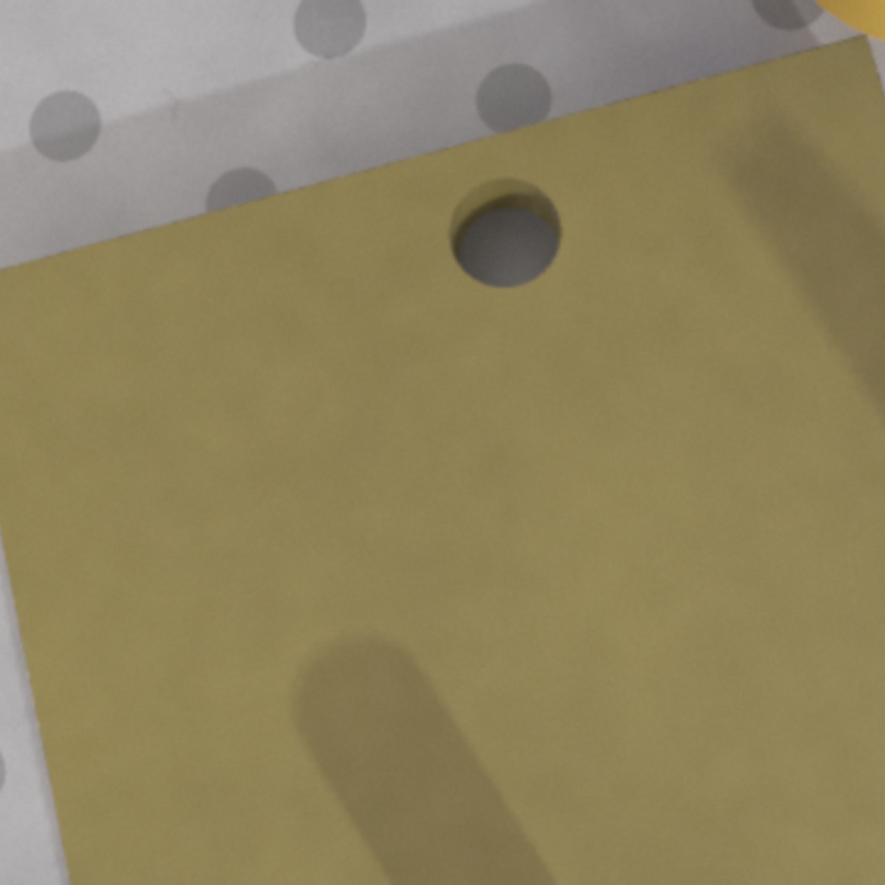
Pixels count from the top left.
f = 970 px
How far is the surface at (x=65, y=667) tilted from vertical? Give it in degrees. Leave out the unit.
90
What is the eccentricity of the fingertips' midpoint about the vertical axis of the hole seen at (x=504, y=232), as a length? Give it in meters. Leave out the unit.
0.079
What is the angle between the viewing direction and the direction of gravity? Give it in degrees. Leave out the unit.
9
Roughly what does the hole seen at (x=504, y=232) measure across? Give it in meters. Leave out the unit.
0.019
